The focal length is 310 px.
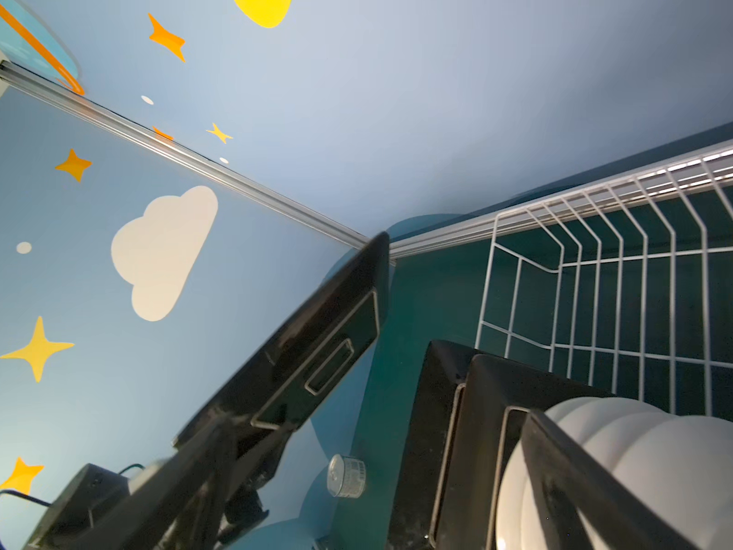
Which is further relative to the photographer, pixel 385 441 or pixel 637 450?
pixel 385 441

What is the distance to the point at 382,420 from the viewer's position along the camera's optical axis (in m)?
0.758

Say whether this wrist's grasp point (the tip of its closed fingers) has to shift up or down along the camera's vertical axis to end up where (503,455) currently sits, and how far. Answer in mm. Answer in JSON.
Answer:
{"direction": "down", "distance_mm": 104}

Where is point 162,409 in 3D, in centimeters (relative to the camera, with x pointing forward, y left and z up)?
(71.3, 44.9, -27.4)

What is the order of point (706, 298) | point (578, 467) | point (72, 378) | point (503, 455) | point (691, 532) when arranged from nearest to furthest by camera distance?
point (578, 467) → point (691, 532) → point (503, 455) → point (706, 298) → point (72, 378)

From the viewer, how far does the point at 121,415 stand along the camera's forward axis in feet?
2.235

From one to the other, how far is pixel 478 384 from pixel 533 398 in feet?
0.162

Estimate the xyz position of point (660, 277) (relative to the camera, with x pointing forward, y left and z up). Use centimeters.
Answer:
(35.7, -34.6, -0.2)

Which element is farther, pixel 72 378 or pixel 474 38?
pixel 72 378

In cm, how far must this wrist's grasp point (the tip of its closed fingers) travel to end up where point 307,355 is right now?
16.1

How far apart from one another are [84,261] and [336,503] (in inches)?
31.89

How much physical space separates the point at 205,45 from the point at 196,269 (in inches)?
19.12

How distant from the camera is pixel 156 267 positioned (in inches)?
28.26

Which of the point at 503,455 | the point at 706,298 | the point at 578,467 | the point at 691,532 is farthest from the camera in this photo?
the point at 706,298

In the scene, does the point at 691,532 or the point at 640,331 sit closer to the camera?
the point at 691,532

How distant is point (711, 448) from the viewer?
0.219 meters

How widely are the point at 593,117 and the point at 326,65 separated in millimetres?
325

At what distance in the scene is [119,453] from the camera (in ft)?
2.224

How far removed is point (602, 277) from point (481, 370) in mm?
250

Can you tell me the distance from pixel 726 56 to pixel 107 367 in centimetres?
101.9

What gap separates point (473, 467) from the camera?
28.2 centimetres

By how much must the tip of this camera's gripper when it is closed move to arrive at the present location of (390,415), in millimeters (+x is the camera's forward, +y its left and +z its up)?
(639, -56, -255)

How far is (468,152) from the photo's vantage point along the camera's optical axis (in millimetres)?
454

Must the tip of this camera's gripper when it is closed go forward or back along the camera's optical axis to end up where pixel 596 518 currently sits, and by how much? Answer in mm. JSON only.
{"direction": "back", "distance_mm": 30}

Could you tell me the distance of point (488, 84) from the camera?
13.33 inches

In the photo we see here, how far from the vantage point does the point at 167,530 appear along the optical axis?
0.236 feet

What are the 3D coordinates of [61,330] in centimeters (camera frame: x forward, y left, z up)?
(64.3, 61.4, -10.1)
